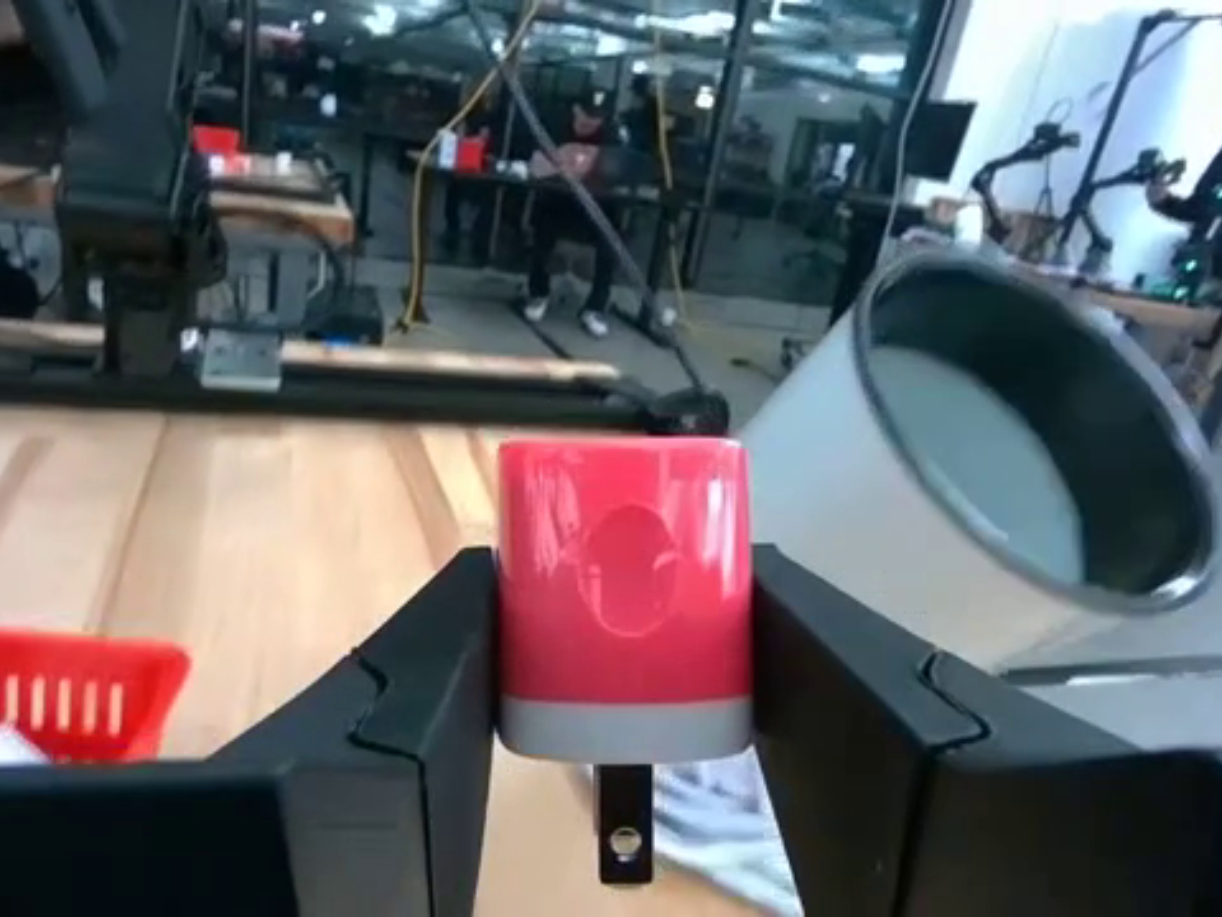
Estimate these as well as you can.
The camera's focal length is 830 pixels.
**Question:** How wide should I open the fingers to get around the pink-red block?
A. 12 millimetres
B. 56 millimetres
C. 26 millimetres
D. 121 millimetres
**Answer:** C.

**Question:** Tell me the distance from the camera to the pale cup.
A. 54 millimetres
B. 255 millimetres
C. 551 millimetres
D. 118 millimetres
**Answer:** B.

**Question:** What's the length of the vector from the pink-red block at x=622, y=632 to the pale cup at x=1009, y=459?
A. 449 millimetres
B. 927 millimetres
C. 105 millimetres
D. 217 millimetres
**Answer:** D.

**Question:** How far into the scene is the pink-red block, counting from the camera?
A. 52 millimetres
B. 135 millimetres
C. 84 millimetres
D. 218 millimetres
**Answer:** C.

